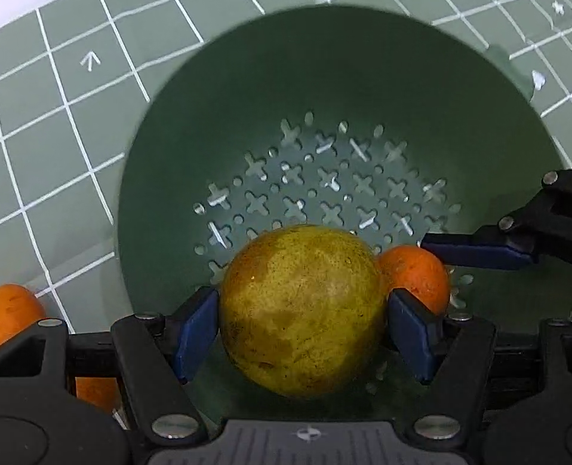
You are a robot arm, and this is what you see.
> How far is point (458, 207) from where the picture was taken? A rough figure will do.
About 24 centimetres from the camera.
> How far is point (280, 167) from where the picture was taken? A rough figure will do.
About 25 centimetres from the camera.
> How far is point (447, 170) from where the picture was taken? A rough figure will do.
About 24 centimetres from the camera.
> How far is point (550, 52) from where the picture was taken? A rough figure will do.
About 30 centimetres from the camera.
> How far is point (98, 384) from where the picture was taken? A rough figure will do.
About 18 centimetres from the camera.
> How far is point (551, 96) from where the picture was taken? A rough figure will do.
About 28 centimetres from the camera.
